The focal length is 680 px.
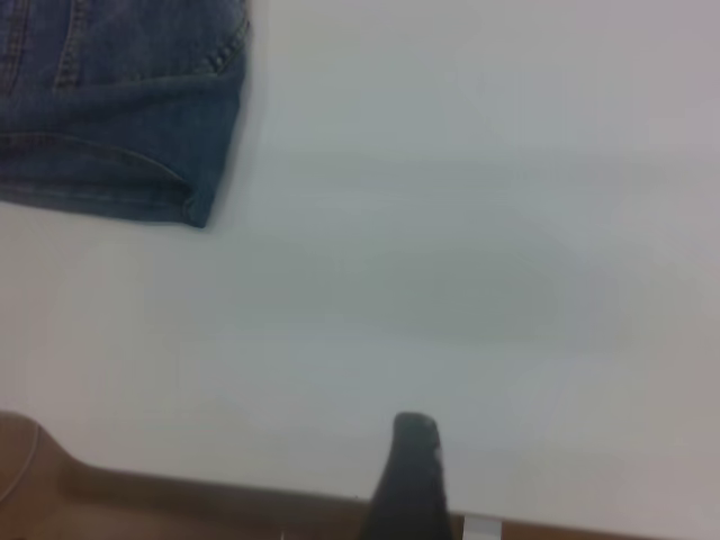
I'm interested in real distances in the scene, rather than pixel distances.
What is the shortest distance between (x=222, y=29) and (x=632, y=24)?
0.954 ft

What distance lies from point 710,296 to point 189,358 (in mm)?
316

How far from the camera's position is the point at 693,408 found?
1.268ft

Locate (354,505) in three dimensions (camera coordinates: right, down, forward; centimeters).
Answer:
(0.0, 13.0, 38.8)

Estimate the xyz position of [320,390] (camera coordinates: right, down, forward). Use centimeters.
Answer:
(-2.1, 7.0, 41.4)

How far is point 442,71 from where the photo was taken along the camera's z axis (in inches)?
19.00

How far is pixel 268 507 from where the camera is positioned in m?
0.394

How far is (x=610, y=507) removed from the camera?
0.375 metres

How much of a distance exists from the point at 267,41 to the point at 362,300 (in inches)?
8.51

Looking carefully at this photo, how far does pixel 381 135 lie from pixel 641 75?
0.178 m

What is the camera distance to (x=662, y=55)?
18.41 inches

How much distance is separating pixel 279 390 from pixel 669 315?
23.6 cm

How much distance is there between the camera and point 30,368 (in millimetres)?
437

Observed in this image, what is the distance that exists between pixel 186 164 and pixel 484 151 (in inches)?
7.93

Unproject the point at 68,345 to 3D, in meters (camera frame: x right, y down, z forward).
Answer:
(-0.183, 0.045, 0.440)

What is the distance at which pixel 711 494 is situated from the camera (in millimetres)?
372

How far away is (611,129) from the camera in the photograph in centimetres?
45.2

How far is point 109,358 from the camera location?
435 mm
